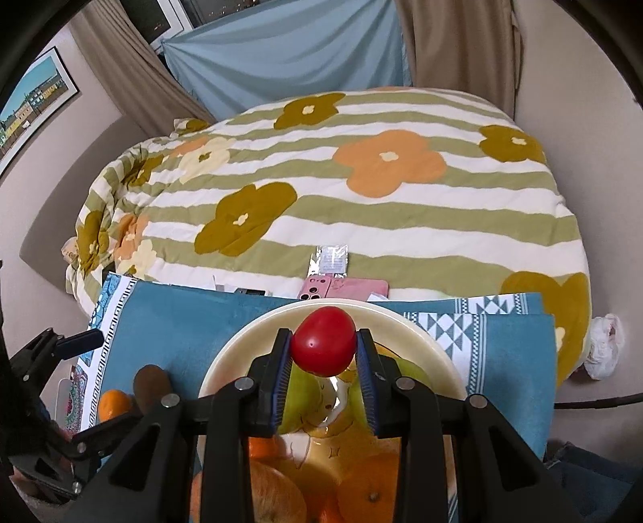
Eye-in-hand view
Input: hey which is further back, pixel x=266, y=309 or pixel x=220, y=221
(A) pixel x=220, y=221
(B) pixel x=266, y=309
Output: A
Input: What's the depth to pixel x=443, y=180?
(A) 0.49m
(B) 0.79m
Output: A
Input: Compute the depth of pixel x=216, y=125 in camera coordinates.
(A) 0.64m
(B) 0.98m
Output: B
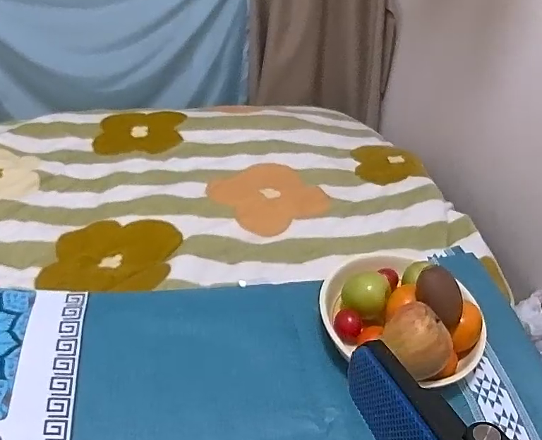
Input: hey which is further back, pixel x=468, y=59 or pixel x=382, y=335
(A) pixel x=468, y=59
(B) pixel x=382, y=335
Output: A
Input: What's the depth to pixel x=7, y=262?
(A) 0.74m
(B) 0.22m
(C) 0.50m
(D) 0.33m
Output: A
Input: Compute the depth of pixel x=228, y=125 in camera coordinates.
(A) 0.75m
(B) 1.28m
(C) 2.20m
Output: B
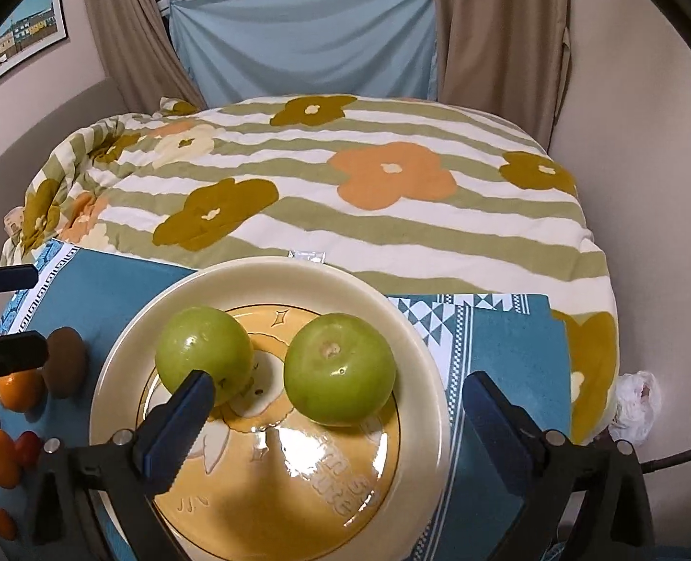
Input: hey which is further back, pixel x=169, y=138 or pixel x=528, y=275
(A) pixel x=169, y=138
(B) pixel x=528, y=275
Output: A
Input: What's the depth to pixel x=322, y=357?
(A) 0.12m
(B) 0.06m
Output: A
Input: Compute the depth of pixel x=166, y=266 in camera coordinates.
(A) 0.24m
(B) 0.47m
Output: A
